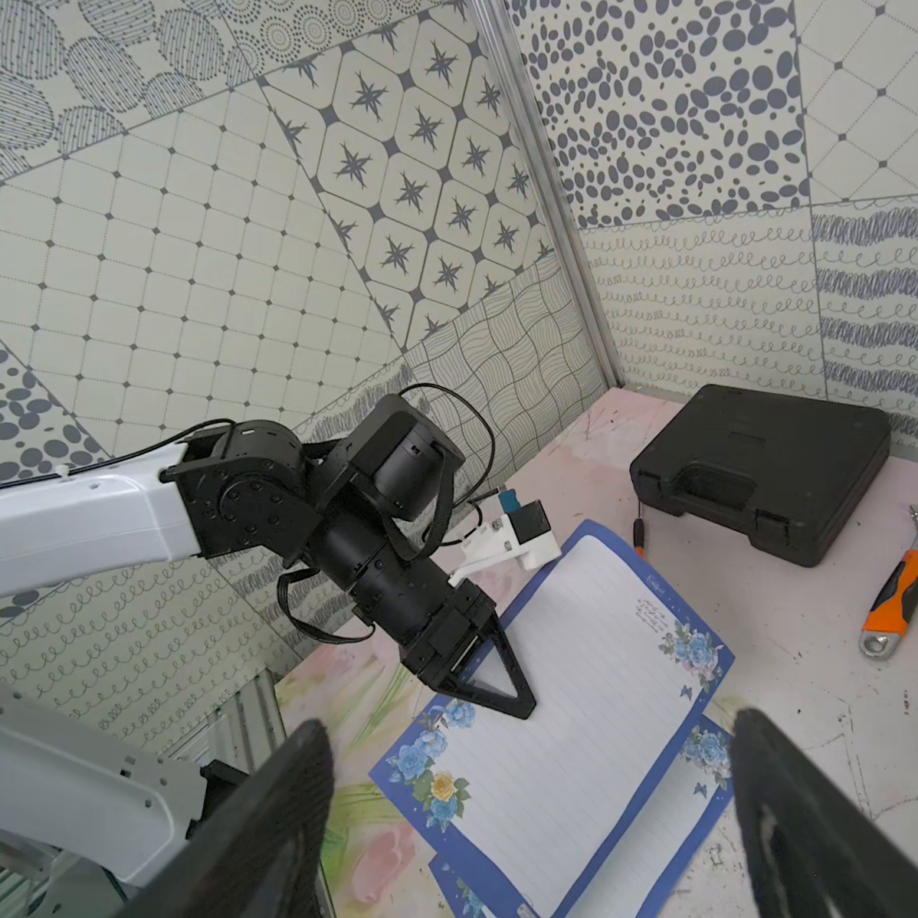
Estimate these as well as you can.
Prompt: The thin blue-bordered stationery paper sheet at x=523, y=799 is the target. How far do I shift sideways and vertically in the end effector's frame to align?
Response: 2 mm to the left and 282 mm down

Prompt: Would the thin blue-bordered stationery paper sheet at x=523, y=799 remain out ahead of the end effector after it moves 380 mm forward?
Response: No

